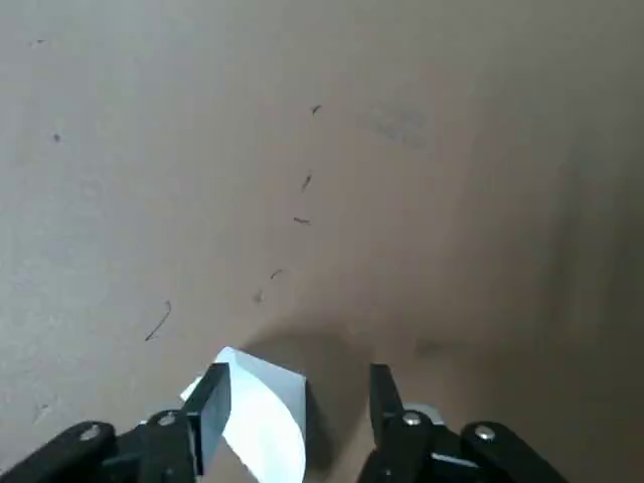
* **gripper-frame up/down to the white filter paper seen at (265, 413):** Down: 0.015 m.
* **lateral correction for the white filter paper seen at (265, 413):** Left.
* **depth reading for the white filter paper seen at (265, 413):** 0.158 m.
